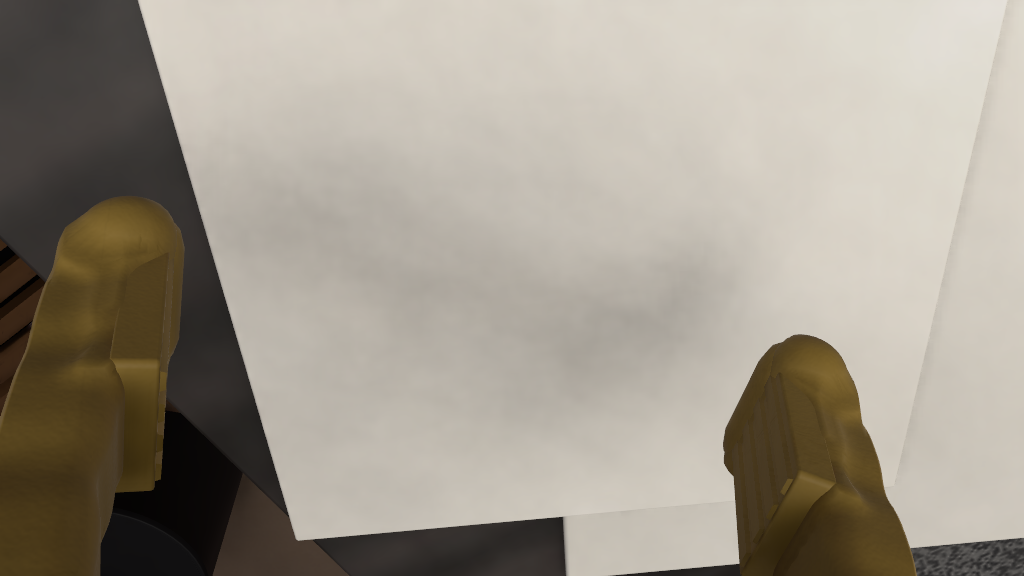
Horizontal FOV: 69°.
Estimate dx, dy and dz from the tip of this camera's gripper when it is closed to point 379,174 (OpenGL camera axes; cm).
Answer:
(-2.4, 3.4, -3.3)

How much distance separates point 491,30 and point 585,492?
132 millimetres

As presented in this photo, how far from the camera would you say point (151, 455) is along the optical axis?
9.7 cm

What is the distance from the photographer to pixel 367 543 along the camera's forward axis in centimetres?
23.0

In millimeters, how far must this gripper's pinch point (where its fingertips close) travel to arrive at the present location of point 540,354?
61

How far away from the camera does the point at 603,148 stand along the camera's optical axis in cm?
16.9

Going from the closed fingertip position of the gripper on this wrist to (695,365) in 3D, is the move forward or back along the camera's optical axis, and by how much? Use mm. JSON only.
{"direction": "forward", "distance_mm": 63}

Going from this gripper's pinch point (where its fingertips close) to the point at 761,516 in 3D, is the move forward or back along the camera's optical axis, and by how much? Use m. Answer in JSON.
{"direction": "back", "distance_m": 0.023}

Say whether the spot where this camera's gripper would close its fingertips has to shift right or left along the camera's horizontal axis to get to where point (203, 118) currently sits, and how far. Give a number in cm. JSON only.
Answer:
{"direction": "left", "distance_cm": 6.1}

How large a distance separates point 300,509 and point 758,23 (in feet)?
0.573

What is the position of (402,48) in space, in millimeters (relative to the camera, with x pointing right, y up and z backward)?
(-23, 50, -156)

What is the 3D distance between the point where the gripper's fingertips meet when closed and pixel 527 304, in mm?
53

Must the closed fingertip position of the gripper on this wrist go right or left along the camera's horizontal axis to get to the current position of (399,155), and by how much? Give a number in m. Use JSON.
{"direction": "left", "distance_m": 0.019}

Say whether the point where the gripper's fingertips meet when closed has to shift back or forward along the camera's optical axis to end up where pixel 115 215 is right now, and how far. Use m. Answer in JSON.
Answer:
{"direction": "back", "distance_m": 0.026}

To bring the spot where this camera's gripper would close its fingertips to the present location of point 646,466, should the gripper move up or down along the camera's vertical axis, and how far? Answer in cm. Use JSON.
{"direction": "down", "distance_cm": 4.3}

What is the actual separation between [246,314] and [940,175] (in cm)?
17.0

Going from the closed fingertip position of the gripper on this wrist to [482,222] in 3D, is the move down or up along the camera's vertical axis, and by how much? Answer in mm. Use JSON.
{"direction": "up", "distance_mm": 24}

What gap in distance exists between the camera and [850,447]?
0.116 metres

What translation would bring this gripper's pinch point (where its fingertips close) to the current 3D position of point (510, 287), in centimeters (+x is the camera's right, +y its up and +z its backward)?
(0.6, 0.9, -4.9)

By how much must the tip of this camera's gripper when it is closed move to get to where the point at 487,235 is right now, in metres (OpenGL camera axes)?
(0.000, 0.021, -0.042)
